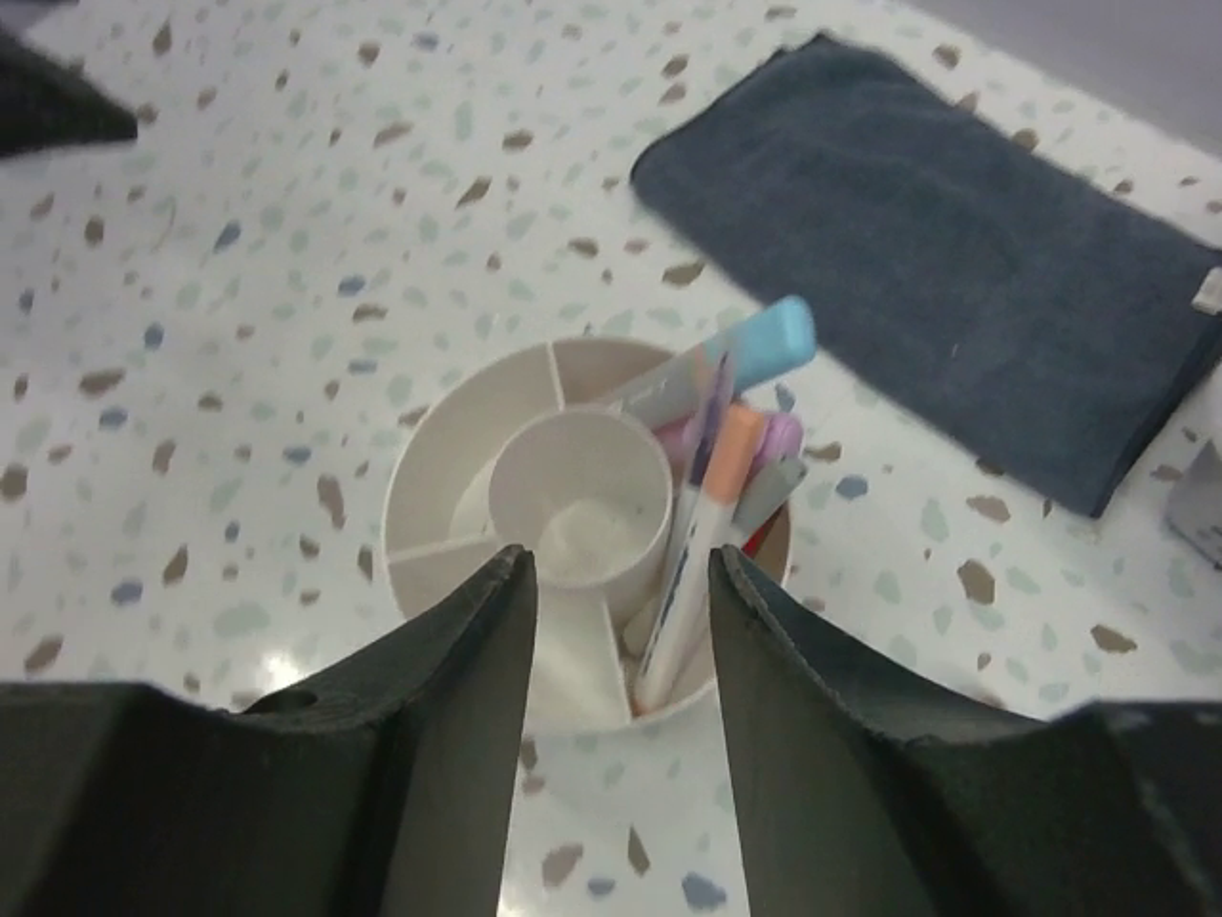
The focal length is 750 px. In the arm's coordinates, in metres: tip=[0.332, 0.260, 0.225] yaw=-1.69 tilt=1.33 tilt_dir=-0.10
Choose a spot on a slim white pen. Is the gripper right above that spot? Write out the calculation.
Slim white pen: at (684, 593)
Where the gripper would land: (646, 674)
Gap right in the image ≈ 0.013 m
Gap up in the image ≈ 0.024 m
Image right, in the arm's axes = (cos(yaw), sin(yaw)) = (cos(-1.69), sin(-1.69)) = (-0.119, -0.993)
Image up, in the arm's axes = (-sin(yaw), cos(yaw)) = (0.993, -0.119)
Move = gap right * image right + gap up * image up = 0.013 * (-0.119, -0.993) + 0.024 * (0.993, -0.119) = (0.022, -0.016) m
Target = tip + move = (0.332, 0.260) + (0.022, -0.016) = (0.354, 0.244) m
Distance to move = sqrt(0.022^2 + (-0.016)^2) = 0.027 m
Lined up (within 0.02 m)? 0.027 >= 0.02, so no
